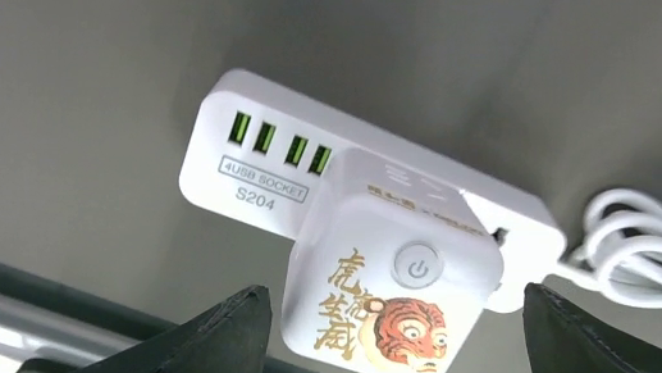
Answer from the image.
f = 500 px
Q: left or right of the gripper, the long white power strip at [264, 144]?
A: left
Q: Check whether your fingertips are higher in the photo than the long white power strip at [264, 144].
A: no
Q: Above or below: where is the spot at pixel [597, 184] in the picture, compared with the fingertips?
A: above
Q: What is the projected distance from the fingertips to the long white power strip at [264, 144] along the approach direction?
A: approximately 65 mm
